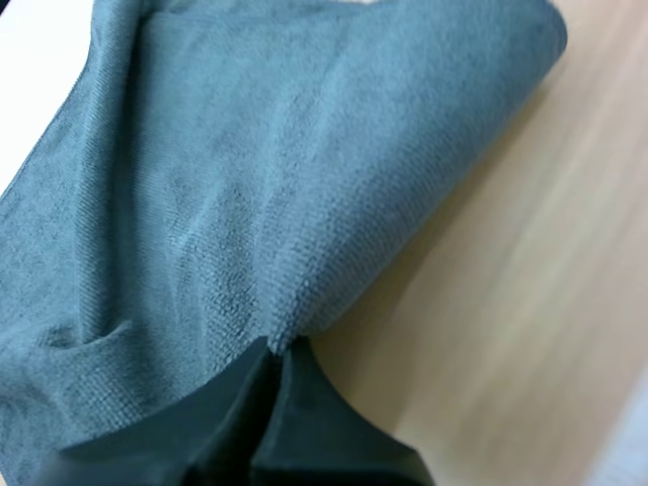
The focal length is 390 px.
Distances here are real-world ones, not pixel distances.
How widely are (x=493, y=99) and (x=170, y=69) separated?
20.6 centimetres

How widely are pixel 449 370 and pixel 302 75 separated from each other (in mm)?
154

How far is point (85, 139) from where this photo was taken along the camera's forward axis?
233 mm

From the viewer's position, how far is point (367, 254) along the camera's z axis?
13.0 centimetres

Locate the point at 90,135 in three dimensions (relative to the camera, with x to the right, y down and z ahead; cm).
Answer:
(-14.2, -6.7, 23.3)

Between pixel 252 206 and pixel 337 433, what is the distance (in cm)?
13.6

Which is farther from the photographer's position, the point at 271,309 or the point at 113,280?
the point at 113,280

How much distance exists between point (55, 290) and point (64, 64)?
0.757ft

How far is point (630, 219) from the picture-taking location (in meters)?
0.134

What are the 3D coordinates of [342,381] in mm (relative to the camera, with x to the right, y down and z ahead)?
(6, 56, 162)

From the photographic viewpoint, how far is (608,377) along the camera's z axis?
12.5 cm

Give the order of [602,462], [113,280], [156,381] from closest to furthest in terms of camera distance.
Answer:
[602,462] → [156,381] → [113,280]

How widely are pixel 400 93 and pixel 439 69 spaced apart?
1.6 cm

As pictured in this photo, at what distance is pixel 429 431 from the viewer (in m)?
0.143

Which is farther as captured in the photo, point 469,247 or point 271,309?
point 469,247

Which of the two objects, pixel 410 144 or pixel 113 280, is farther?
pixel 113 280

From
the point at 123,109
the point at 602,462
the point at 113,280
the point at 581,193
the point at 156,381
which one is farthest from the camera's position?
the point at 123,109

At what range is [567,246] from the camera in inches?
5.51

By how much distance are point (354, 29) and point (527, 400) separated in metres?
0.176

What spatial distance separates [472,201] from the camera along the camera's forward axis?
15.9 centimetres

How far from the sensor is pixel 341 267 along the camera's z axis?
0.414ft

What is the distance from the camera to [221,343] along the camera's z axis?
0.514 ft

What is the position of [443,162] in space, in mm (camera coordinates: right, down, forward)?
(40, -29, 136)
